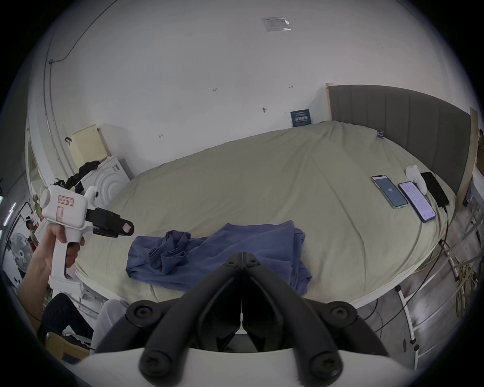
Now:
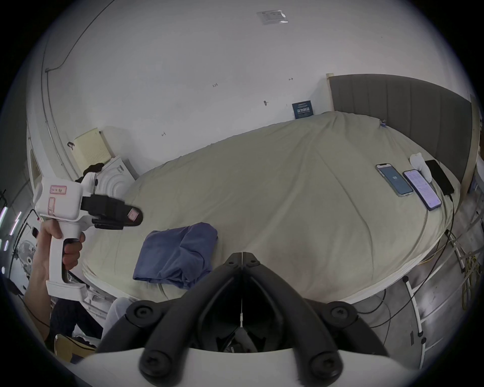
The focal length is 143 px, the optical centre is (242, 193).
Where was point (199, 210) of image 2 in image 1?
[194, 216]
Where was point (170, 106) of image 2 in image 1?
[169, 107]
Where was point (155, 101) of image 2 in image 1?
[154, 102]
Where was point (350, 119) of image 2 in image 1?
[348, 130]
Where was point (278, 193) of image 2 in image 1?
[274, 202]
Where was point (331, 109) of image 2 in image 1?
[329, 118]
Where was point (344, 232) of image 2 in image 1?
[338, 243]
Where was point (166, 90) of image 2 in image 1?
[166, 91]
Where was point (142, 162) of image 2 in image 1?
[137, 162]
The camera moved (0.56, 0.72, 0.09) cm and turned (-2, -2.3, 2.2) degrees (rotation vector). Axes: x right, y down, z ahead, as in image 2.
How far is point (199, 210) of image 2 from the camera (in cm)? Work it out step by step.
Match in image 1: (194, 216)
Lens distortion: small
With the camera's turn undone = (194, 216) rotated by (2, 2.3, -2.2) degrees = (201, 212)
Disparity in x = 201 - 199 = 2 px, too small to triangulate
Depth by eye ~ 45.0 cm
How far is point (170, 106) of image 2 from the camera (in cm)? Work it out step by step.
Match in image 1: (169, 107)
Lens distortion: too large to triangulate
Depth by eye ~ 103.6 cm
